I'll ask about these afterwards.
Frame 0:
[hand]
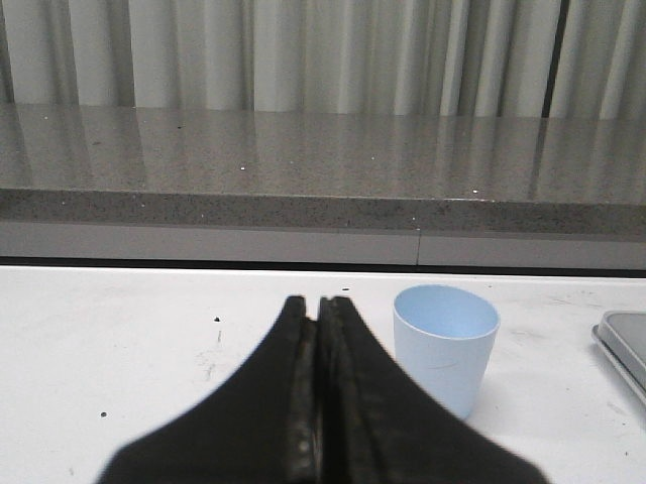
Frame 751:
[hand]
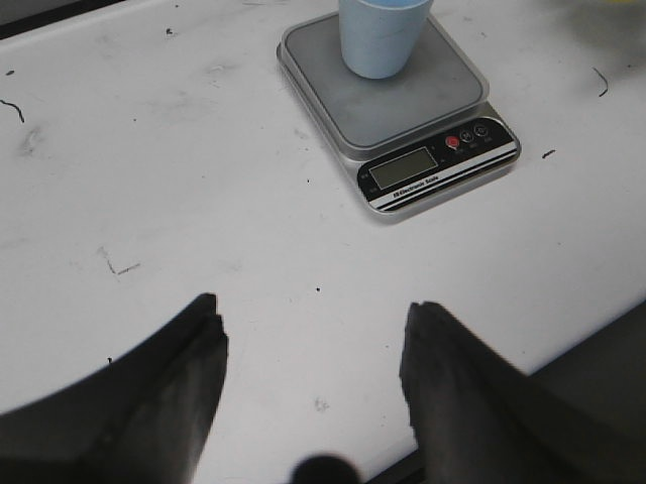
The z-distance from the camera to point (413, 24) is thirty-six centimetres.
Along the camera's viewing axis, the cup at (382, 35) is thirty-seven centimetres out.
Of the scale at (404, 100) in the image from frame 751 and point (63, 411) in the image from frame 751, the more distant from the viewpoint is the scale at (404, 100) in the image from frame 751.
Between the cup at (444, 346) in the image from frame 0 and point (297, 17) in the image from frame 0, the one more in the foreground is the cup at (444, 346) in the image from frame 0.
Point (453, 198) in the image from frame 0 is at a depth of fifty-seven centimetres.
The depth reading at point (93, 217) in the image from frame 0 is fifty-eight centimetres.
